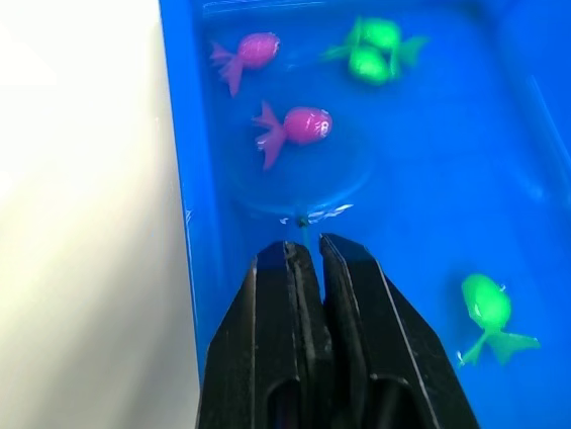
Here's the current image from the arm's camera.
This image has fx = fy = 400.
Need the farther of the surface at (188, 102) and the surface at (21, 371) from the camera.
surface at (21, 371)
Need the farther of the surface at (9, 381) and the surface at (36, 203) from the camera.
surface at (36, 203)
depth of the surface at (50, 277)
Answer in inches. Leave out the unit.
7.3
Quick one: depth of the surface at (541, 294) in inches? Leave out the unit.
6.9
